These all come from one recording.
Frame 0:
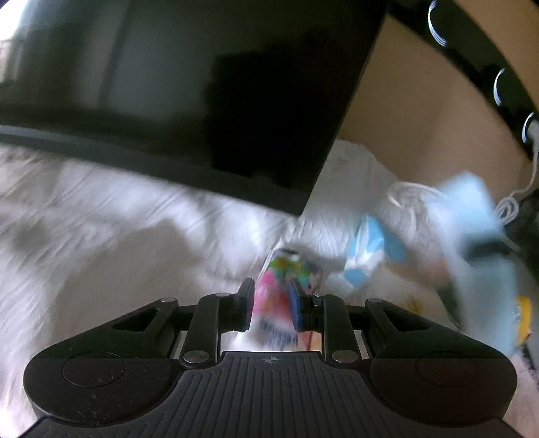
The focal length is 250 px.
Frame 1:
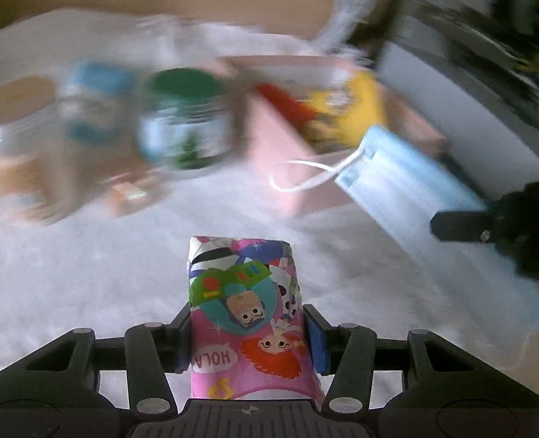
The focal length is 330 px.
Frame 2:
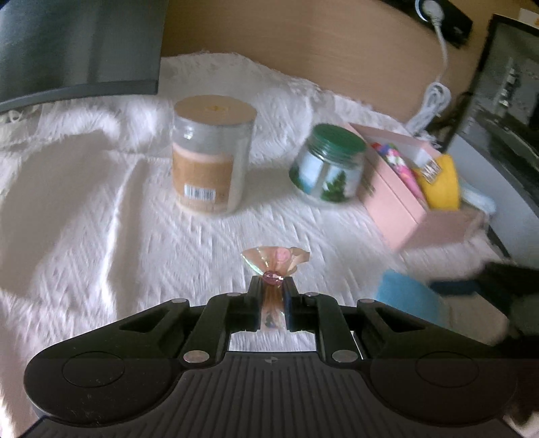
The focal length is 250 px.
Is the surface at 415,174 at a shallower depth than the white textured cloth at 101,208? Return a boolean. false
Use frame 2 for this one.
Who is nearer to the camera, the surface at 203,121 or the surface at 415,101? the surface at 203,121
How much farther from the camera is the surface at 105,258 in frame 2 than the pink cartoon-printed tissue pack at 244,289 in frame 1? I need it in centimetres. 5.0cm
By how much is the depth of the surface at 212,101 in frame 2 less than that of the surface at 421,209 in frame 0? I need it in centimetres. 13.8cm
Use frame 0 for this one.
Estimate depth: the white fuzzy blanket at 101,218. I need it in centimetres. 18.1cm
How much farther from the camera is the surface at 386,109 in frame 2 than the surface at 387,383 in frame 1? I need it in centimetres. 25.1cm
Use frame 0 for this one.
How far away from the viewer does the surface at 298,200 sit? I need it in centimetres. 17.8cm
